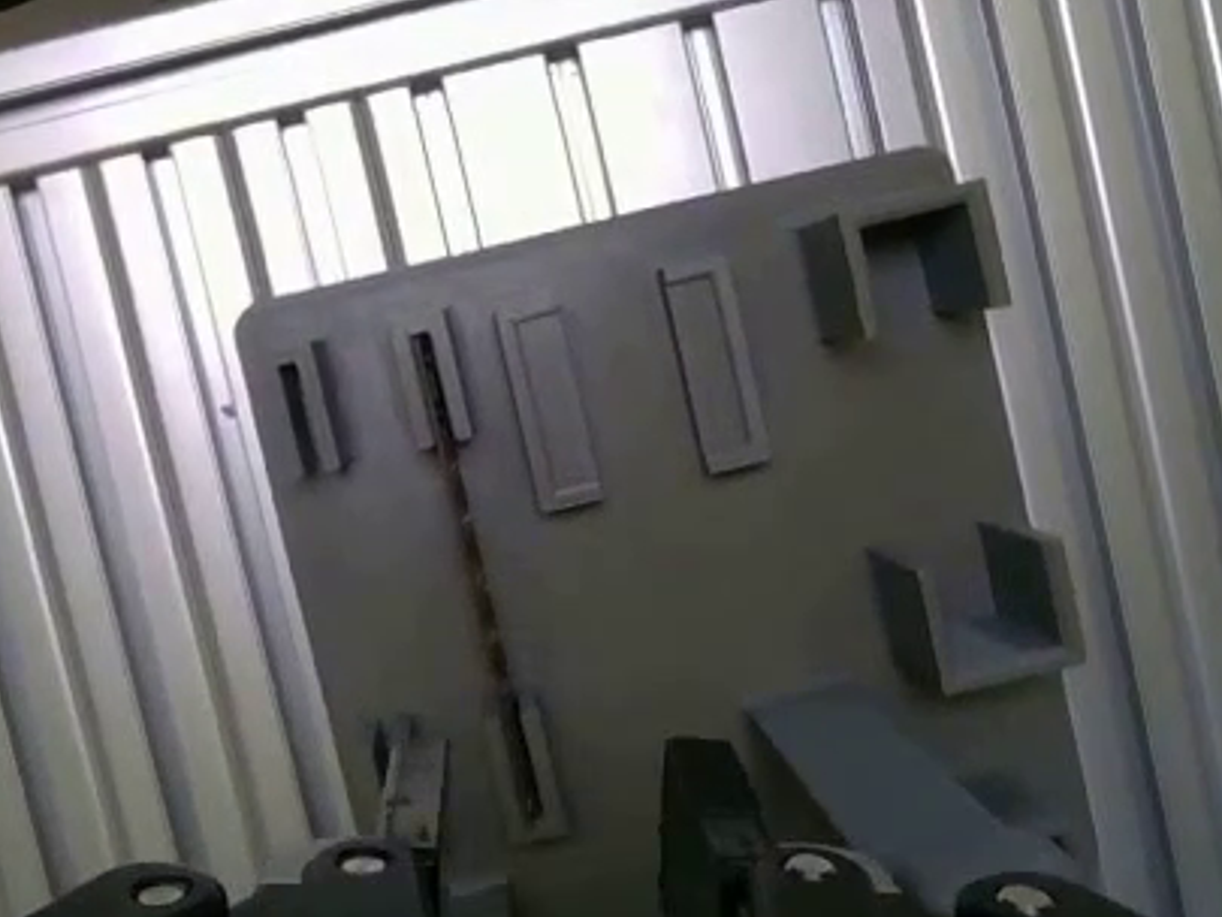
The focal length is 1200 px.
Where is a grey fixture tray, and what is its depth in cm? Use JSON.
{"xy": [722, 408], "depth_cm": 32.9}
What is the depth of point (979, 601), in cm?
33.7
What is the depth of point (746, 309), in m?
0.33
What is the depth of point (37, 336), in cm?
34.3
